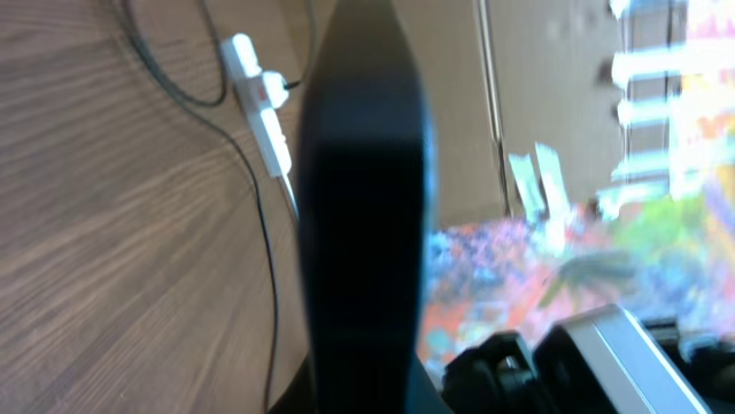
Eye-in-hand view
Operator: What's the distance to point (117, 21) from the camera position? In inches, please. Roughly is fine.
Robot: 13 inches
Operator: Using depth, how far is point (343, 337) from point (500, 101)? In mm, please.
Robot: 963 millimeters
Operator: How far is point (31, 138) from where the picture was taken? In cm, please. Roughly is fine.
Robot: 23 centimeters
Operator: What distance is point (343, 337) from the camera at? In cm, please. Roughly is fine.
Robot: 6 centimeters
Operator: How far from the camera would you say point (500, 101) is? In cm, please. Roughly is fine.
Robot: 92 centimeters
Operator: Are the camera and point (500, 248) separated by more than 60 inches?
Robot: No
